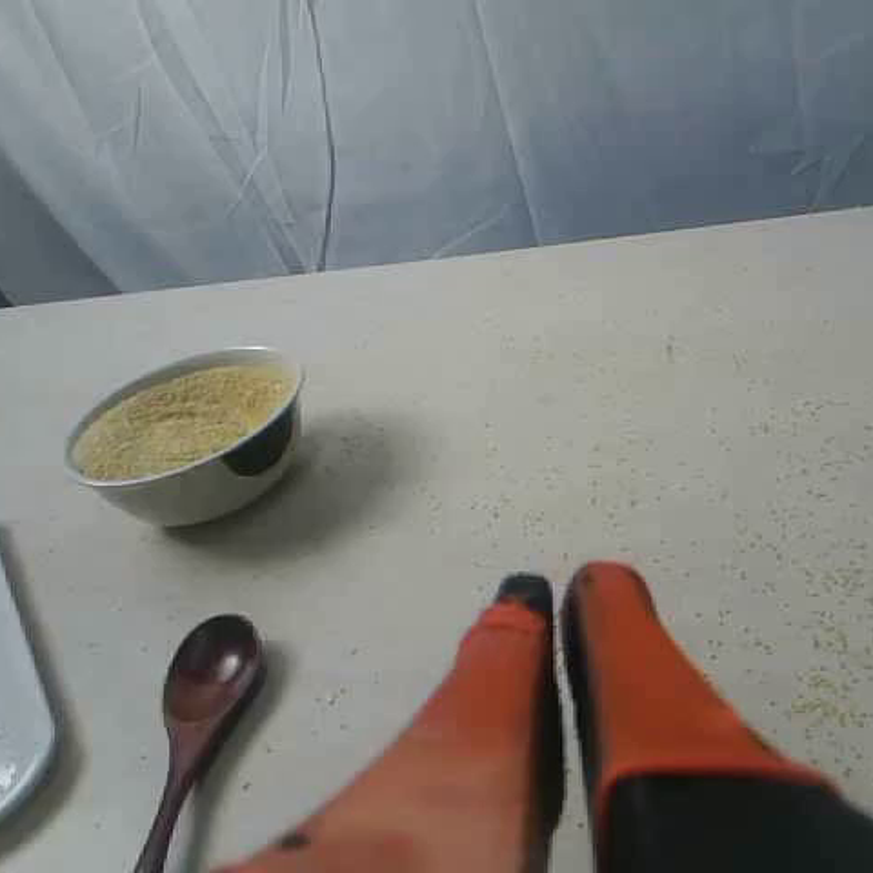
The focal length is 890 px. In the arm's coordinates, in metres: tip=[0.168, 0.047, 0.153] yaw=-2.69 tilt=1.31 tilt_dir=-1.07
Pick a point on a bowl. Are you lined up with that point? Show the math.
Bowl: pixel (186, 481)
Spot straight below the gripper: below the image
Error right in the image ≈ -0.202 m
Error up in the image ≈ 0.247 m
Image right, in the arm's axes = (cos(yaw), sin(yaw)) = (cos(-2.69), sin(-2.69)) = (-0.900, -0.436)
Image up, in the arm's axes = (-sin(yaw), cos(yaw)) = (0.436, -0.900)
Move = error right * image right + error up * image up = -0.202 * (-0.900, -0.436) + 0.247 * (0.436, -0.900) = (0.289, -0.134) m
Target = tip + move = (0.168, 0.047) + (0.289, -0.134) = (0.457, -0.087) m
Distance to move = sqrt(0.289^2 + (-0.134)^2) = 0.319 m
Lined up (within 0.02 m)? 0.319 >= 0.02, so no
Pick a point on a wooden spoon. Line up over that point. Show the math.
Wooden spoon: pixel (210, 679)
Spot straight below the gripper: below the image
Error right in the image ≈ -0.173 m
Error up in the image ≈ 0.155 m
Image right, in the arm's axes = (cos(yaw), sin(yaw)) = (cos(-2.69), sin(-2.69)) = (-0.900, -0.436)
Image up, in the arm's axes = (-sin(yaw), cos(yaw)) = (0.436, -0.900)
Move = error right * image right + error up * image up = -0.173 * (-0.900, -0.436) + 0.155 * (0.436, -0.900) = (0.223, -0.064) m
Target = tip + move = (0.168, 0.047) + (0.223, -0.064) = (0.391, -0.017) m
Distance to move = sqrt(0.223^2 + (-0.064)^2) = 0.232 m
Lined up already (within 0.02 m)? 0.232 >= 0.02, so no
